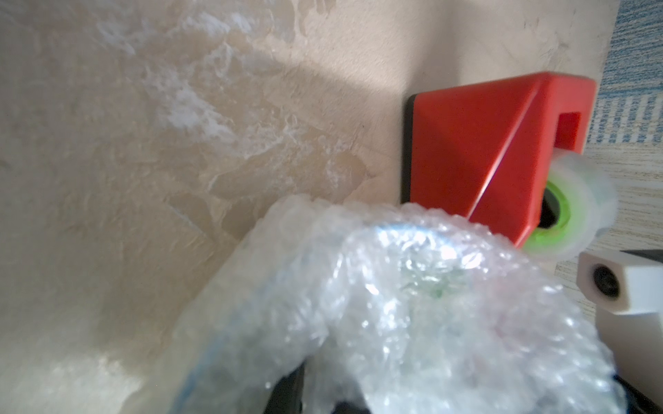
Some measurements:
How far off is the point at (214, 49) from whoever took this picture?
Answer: I'd estimate 3.2 in.
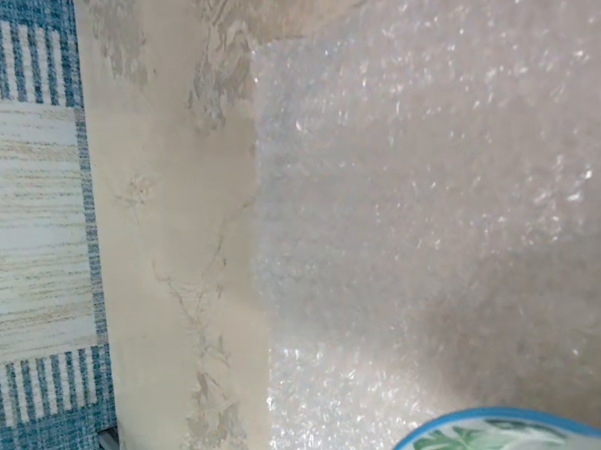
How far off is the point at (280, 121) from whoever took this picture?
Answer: I'd estimate 10.5 in.
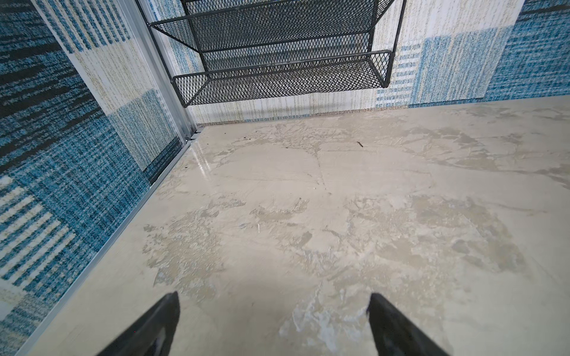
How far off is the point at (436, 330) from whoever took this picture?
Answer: I'd estimate 5.5 in.
